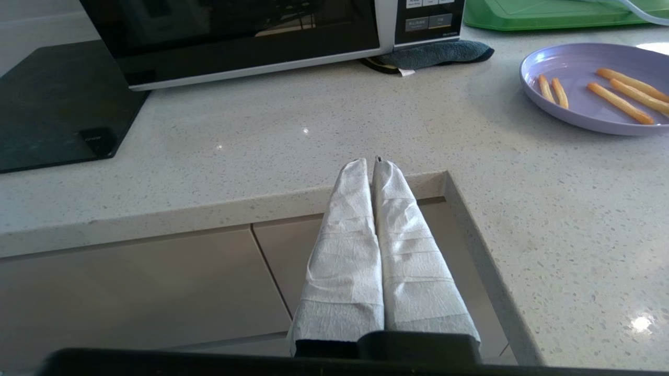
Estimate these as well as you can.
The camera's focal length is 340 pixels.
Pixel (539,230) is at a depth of 11.2 in.
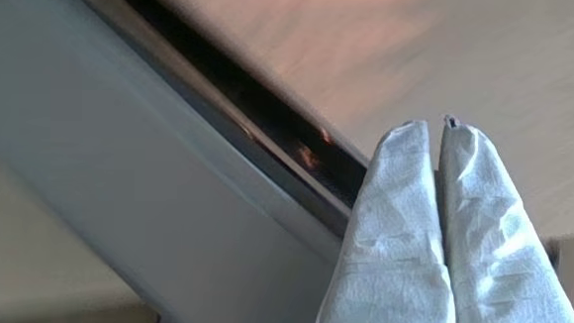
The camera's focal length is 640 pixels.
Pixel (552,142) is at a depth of 14.5 in.
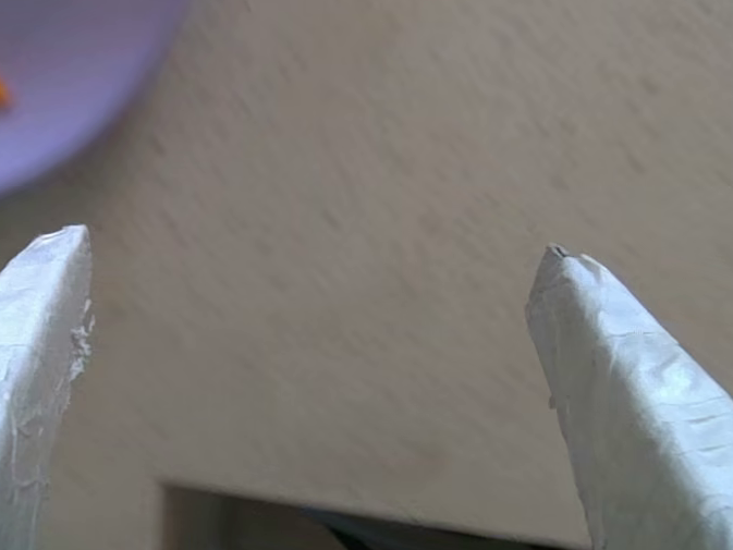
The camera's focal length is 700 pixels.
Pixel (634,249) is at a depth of 9.2 in.
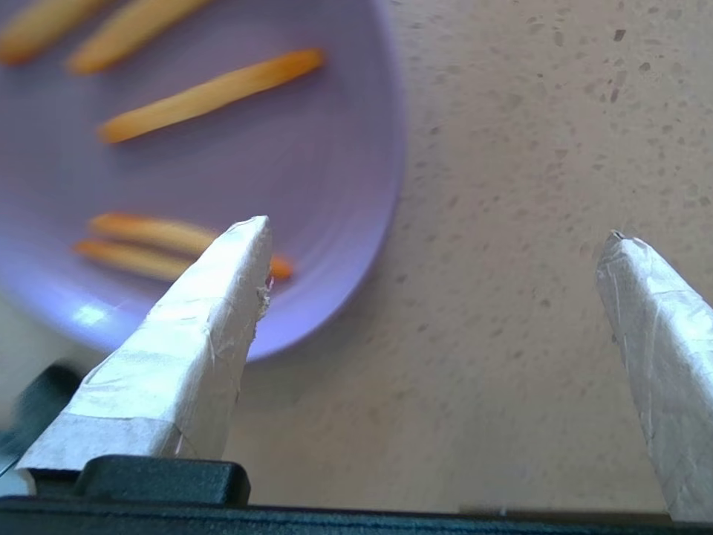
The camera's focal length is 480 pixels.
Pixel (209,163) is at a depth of 7.5 in.
